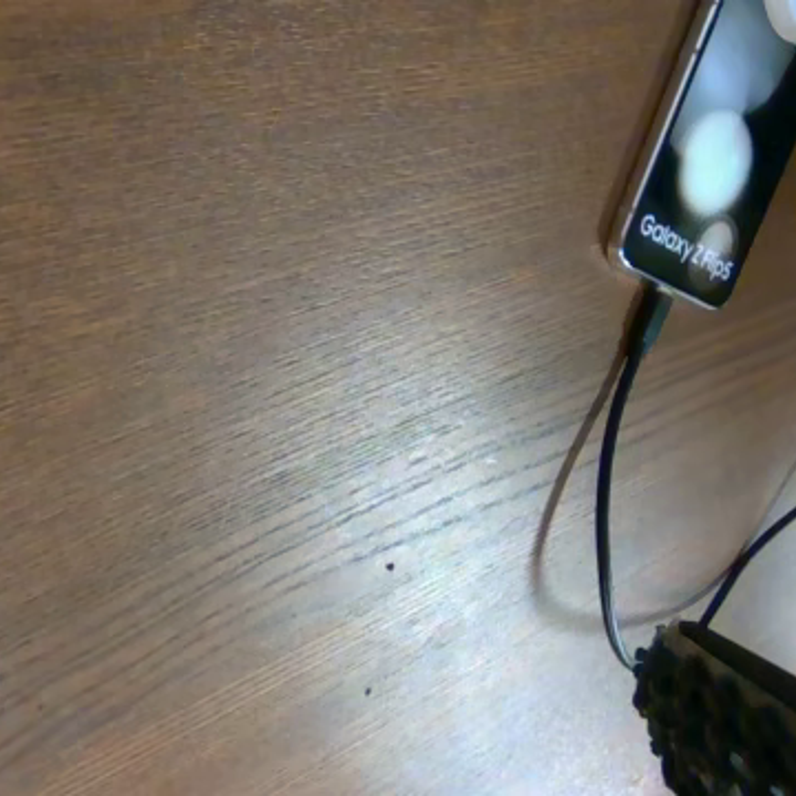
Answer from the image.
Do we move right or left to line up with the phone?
In this image, the phone sits on the gripper's right.
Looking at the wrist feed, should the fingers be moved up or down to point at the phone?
In the camera picture, the vertical way to aim at the phone is up.
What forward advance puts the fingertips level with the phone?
In the gripper's forward direction, the gap from the tips to the phone measures 19 centimetres.
